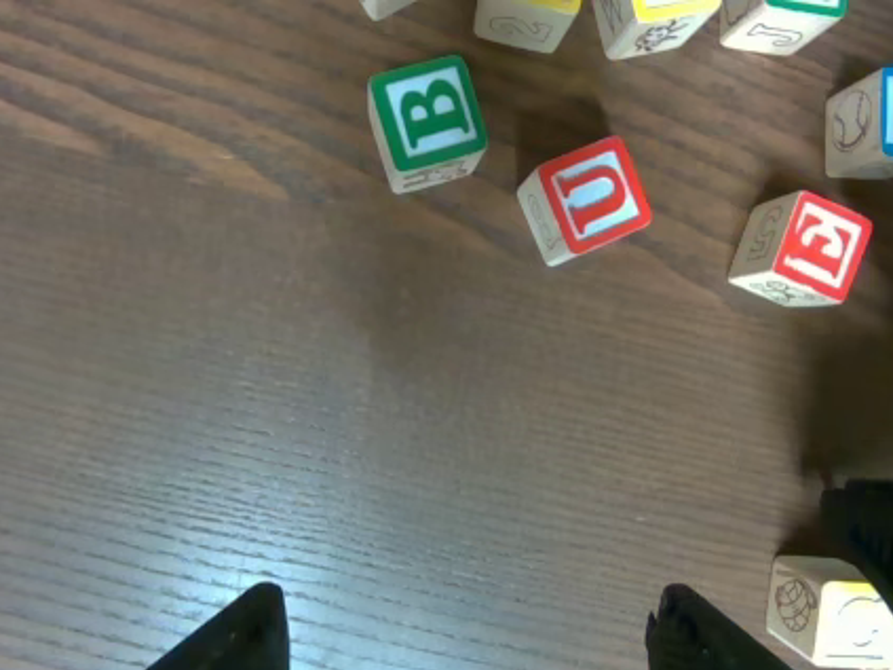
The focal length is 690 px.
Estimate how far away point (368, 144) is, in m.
0.236
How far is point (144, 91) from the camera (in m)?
0.225
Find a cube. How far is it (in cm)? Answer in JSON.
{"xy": [805, 239], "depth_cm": 22.7}
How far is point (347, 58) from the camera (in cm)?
23.3
